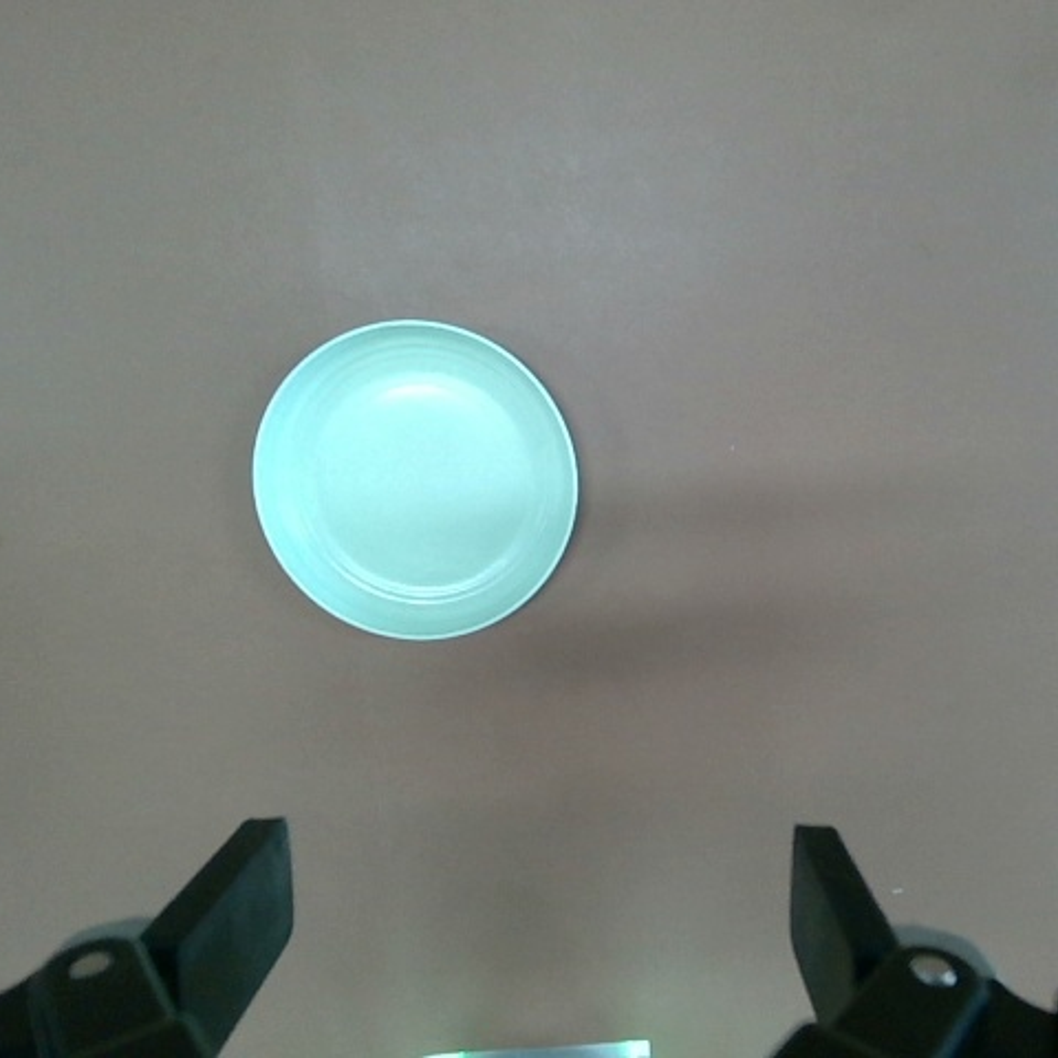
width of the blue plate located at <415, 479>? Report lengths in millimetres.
199
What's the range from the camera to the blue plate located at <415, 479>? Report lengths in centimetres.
54.5
